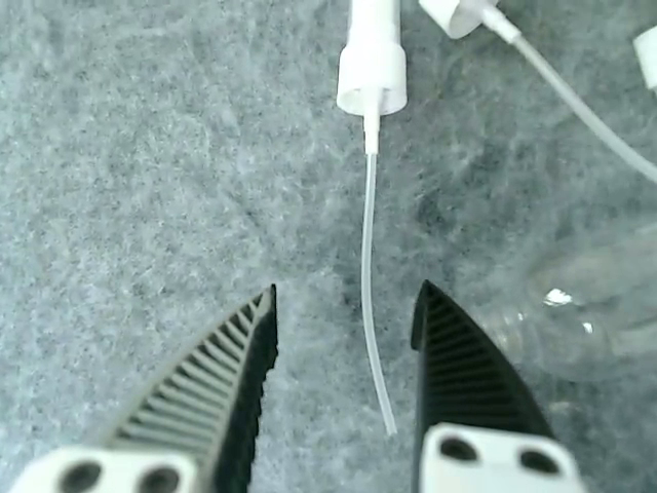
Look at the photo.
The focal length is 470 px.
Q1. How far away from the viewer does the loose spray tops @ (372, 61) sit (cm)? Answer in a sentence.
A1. It's roughly 13.4 cm from the lens.

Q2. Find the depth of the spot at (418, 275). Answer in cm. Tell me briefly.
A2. Close to 14.8 cm.

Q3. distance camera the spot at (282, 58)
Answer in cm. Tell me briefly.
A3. Roughly 15.1 cm from the viewpoint.

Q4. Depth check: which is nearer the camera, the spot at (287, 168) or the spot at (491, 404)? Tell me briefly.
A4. Going with the spot at (491, 404).

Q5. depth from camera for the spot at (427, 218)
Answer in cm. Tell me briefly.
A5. About 14.8 cm from the camera.

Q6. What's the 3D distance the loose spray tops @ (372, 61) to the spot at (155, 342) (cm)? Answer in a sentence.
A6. It comes to 11.1 cm.

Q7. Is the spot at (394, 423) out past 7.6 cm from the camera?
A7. yes

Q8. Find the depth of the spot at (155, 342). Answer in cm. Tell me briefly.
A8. About 15.4 cm.

